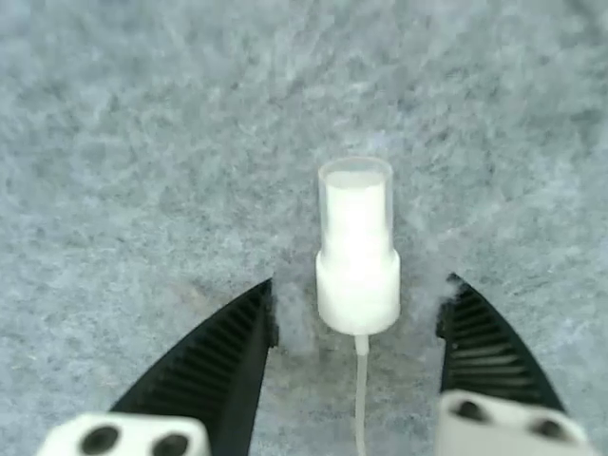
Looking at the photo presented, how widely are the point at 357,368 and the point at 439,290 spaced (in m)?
0.042

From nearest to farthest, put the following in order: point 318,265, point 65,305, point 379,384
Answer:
point 318,265, point 65,305, point 379,384

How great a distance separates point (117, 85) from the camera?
0.098 m

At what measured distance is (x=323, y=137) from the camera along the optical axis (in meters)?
0.105

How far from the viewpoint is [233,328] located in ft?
0.350

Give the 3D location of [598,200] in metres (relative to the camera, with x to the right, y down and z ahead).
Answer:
(0.079, -0.007, 0.116)

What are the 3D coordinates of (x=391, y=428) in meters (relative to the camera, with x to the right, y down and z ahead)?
(0.036, 0.082, 0.174)

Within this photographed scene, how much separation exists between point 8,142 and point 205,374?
75 millimetres

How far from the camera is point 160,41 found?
3.64 inches

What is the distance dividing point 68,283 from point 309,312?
7.5 centimetres

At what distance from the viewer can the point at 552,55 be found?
0.094 m

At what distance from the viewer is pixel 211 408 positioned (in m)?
0.084

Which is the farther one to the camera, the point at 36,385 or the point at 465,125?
the point at 36,385

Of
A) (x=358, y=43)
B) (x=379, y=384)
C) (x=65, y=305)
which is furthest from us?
(x=379, y=384)

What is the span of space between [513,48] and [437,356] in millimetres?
101

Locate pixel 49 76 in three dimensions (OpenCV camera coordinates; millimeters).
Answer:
(-57, -34, 97)

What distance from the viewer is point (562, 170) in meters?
0.111

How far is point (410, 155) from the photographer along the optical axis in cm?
10.8

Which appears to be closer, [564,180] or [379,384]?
[564,180]

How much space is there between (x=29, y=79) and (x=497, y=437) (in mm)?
119

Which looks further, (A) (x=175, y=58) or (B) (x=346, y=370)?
(B) (x=346, y=370)

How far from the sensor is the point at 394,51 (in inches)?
3.69
